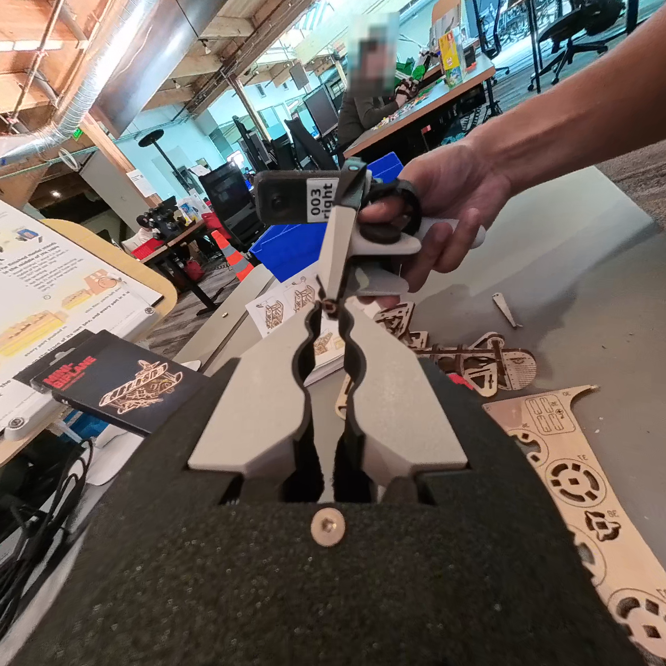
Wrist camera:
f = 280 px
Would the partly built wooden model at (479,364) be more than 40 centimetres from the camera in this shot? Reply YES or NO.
NO

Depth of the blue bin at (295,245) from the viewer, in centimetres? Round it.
52 centimetres

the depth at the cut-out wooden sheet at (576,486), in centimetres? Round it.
15 centimetres

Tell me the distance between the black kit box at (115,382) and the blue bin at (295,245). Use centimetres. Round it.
34 centimetres

